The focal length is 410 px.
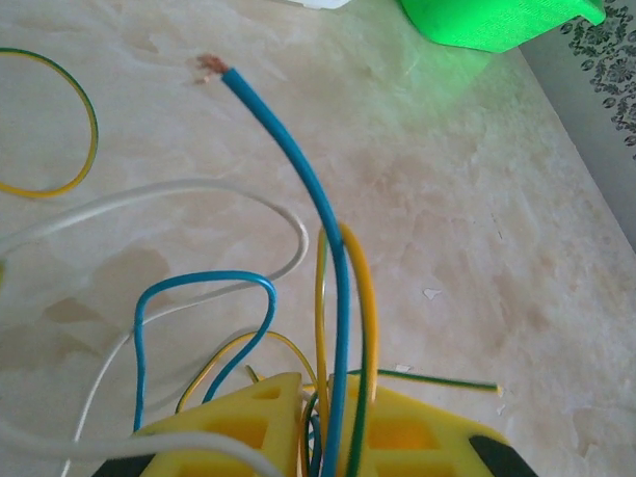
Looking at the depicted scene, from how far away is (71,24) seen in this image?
0.503 feet

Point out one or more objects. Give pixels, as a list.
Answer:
- blue cable (298, 168)
- whitish cable (194, 185)

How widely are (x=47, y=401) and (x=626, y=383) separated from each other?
425 millimetres

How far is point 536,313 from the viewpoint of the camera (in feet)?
0.977

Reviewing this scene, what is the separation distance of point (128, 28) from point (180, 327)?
12.7 cm

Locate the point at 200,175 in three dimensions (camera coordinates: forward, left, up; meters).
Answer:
(0.164, 0.048, 0.026)

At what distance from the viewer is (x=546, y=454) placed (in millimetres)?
240

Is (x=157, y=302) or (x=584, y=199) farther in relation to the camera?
(x=584, y=199)

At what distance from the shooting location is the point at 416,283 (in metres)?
0.224

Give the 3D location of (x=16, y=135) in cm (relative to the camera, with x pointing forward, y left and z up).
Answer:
(12.7, 9.6, 3.3)

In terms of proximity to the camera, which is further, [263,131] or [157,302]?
[263,131]

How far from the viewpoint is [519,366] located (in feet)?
0.844

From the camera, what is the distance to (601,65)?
55.7cm

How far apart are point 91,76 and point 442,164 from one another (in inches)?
8.81

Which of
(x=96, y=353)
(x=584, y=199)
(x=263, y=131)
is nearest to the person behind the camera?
(x=96, y=353)

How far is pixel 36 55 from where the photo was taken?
0.139 meters

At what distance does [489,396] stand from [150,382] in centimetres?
18.6

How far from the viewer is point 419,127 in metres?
0.292
